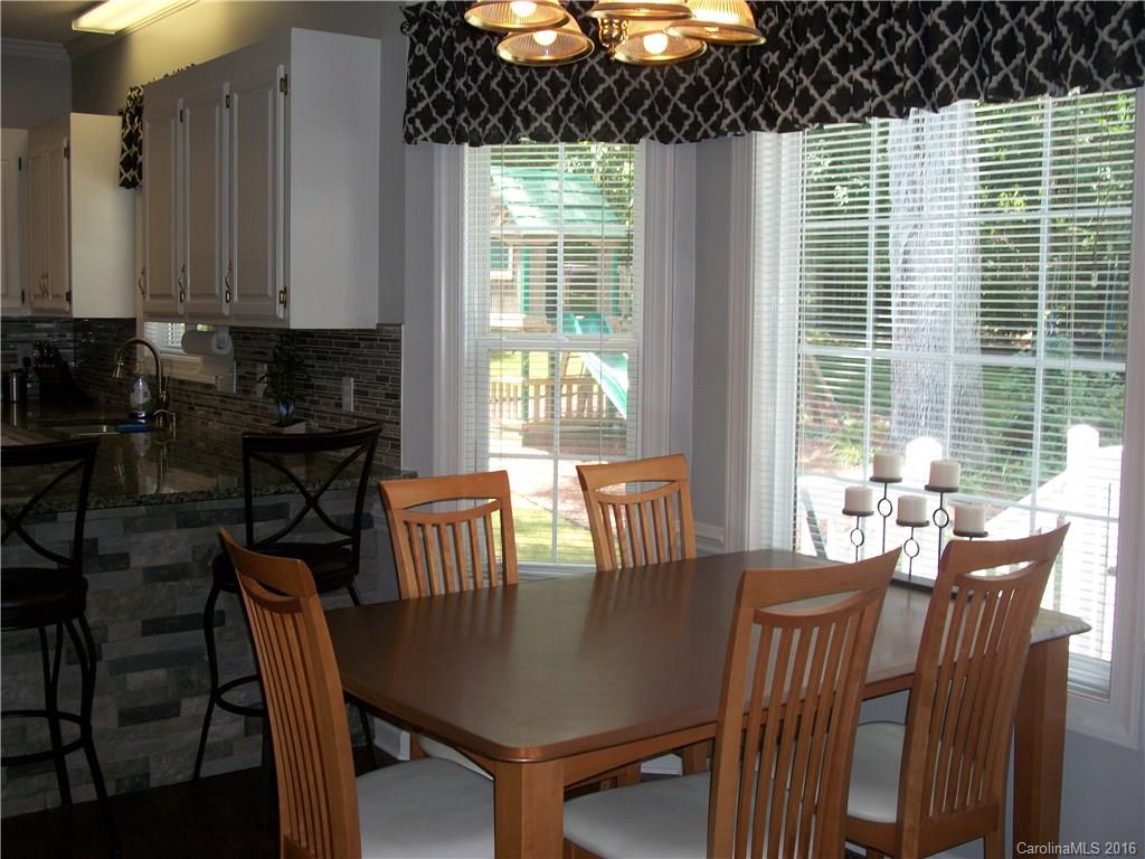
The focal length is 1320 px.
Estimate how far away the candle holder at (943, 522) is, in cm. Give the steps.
Opposite edges: (958, 484), (936, 567)
Real size ≈ 21.1 cm
Size in the image = sqrt((958 - 936)^2 + (567 - 484)^2) = 86 px
Distance from the camera = focal length * real size / size in the image = 1320 * 21.1 / 86 = 323.9 cm
